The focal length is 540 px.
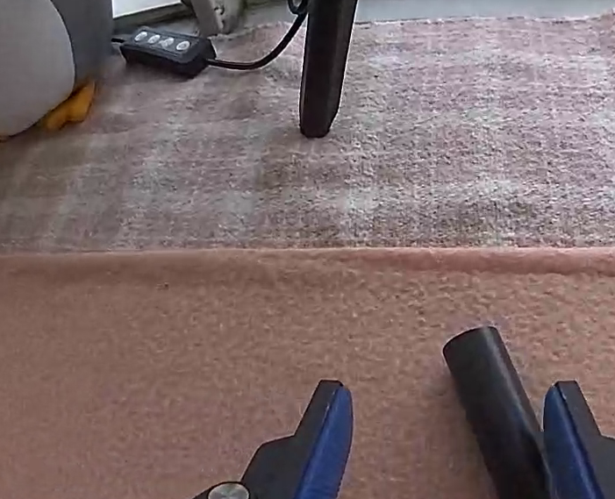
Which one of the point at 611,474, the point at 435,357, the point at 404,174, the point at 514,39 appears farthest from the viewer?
the point at 514,39

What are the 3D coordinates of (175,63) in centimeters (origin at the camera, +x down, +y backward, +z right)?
(-9.6, -27.1, -7.3)

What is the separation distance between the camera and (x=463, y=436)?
0.136m

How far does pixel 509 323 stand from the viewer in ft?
0.493

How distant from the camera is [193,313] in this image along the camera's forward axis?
0.601 ft

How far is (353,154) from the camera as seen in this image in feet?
0.683

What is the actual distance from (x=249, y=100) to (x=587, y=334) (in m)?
0.176

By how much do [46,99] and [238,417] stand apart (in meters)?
0.211

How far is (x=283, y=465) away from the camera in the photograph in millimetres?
91

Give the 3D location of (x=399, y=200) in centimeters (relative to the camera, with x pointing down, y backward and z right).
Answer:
(-1.7, -18.9, 3.2)

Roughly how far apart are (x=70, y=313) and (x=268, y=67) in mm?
144

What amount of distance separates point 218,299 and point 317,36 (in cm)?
10.2

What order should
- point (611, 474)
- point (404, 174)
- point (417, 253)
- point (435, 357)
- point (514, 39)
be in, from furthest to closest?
point (514, 39) → point (404, 174) → point (417, 253) → point (435, 357) → point (611, 474)

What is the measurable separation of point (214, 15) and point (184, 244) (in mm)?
148

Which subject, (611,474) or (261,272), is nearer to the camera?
(611,474)

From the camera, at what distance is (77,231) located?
0.227 m

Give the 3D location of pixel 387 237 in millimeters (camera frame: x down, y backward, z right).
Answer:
(-4, -181, 27)

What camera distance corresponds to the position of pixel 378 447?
141 millimetres

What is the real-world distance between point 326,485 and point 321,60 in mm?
156

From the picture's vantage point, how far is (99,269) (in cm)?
20.7

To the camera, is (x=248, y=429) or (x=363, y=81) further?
(x=363, y=81)

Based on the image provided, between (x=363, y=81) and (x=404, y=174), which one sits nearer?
(x=404, y=174)

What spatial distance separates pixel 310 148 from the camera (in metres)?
0.215
